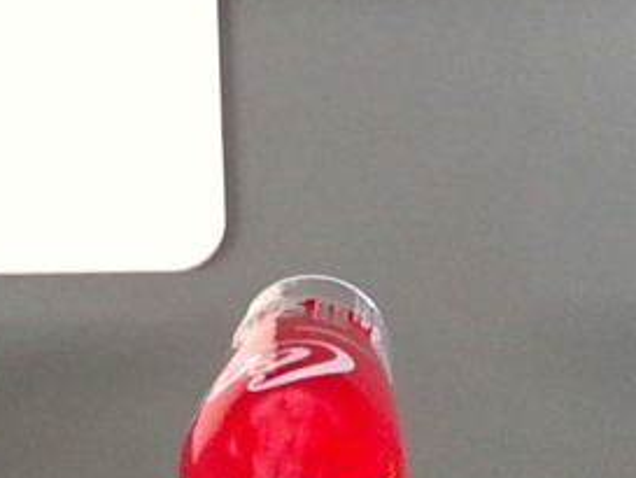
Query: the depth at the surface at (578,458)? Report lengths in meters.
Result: Roughly 0.614 metres.
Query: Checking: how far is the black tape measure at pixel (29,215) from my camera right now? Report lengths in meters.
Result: Not found.
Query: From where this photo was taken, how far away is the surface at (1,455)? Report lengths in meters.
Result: Roughly 0.614 metres.
